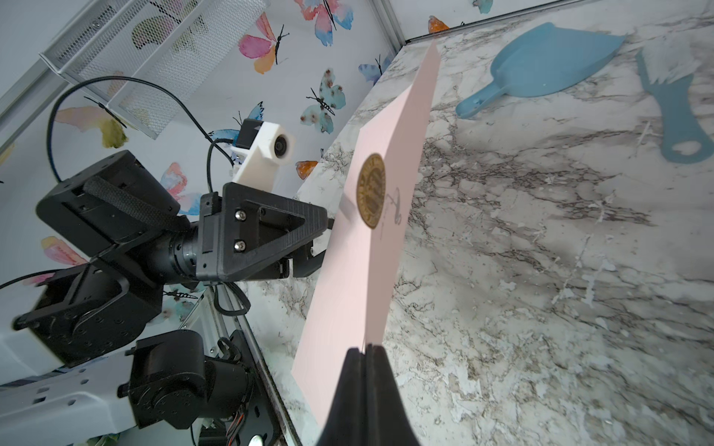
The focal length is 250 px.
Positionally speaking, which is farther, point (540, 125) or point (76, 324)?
point (540, 125)

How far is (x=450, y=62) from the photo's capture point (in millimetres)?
510

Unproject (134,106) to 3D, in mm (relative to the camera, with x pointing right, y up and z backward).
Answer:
(-301, 144, -334)

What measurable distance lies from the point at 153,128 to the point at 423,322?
438 mm

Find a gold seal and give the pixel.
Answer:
[371,191]

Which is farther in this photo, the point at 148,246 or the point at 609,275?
the point at 609,275

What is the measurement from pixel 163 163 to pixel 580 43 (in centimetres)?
72.5

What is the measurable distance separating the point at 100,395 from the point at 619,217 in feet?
1.700

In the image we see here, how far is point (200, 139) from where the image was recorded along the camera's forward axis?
524mm

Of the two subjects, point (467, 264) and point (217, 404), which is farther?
point (217, 404)

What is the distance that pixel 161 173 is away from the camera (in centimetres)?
50.0

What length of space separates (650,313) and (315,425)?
13.27 inches

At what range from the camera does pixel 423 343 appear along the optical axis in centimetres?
27.5

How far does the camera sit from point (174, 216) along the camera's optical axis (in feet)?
0.641

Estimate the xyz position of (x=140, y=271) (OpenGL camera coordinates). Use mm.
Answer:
(-172, -37, -196)

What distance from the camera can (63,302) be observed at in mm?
181

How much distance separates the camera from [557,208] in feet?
0.874

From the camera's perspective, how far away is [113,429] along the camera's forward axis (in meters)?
0.241
